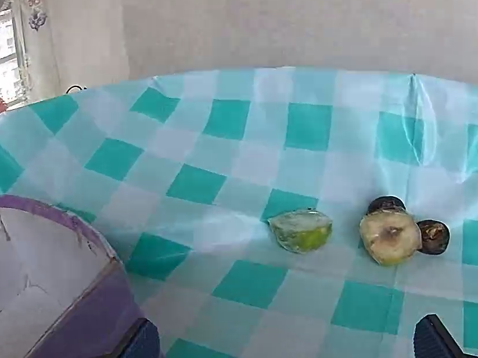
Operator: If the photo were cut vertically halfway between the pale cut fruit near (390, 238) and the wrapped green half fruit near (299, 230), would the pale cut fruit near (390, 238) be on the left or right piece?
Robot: right
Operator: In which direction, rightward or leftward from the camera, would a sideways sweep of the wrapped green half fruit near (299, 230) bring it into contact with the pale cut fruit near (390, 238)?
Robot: rightward
